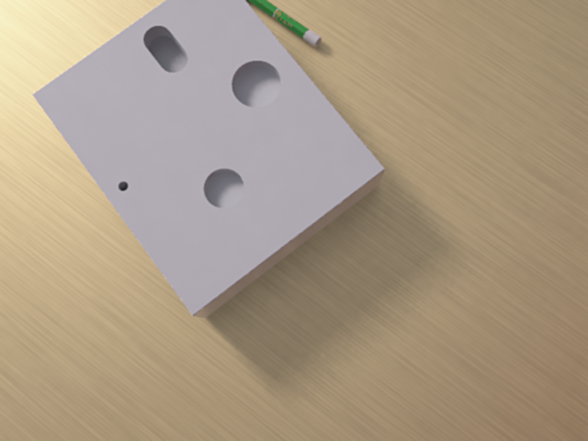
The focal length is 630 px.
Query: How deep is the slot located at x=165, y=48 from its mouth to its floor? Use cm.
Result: 1.4
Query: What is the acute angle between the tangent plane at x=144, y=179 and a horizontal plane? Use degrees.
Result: 0
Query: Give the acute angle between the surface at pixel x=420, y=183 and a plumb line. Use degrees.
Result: 90
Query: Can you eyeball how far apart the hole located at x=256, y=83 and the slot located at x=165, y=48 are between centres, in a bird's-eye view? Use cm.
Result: 6.3
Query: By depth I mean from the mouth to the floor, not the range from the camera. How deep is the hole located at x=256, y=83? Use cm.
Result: 0.9
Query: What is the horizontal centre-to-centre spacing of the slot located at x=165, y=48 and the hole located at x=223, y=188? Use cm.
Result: 9.9
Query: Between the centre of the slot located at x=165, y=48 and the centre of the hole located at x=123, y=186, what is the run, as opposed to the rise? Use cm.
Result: 9.2
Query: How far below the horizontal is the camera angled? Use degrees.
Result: 79
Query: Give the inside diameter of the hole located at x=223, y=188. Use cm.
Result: 2.5
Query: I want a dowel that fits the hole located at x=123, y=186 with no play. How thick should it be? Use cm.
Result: 0.6
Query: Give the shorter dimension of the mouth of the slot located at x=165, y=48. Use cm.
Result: 1.8
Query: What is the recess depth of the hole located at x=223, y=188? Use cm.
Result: 0.8
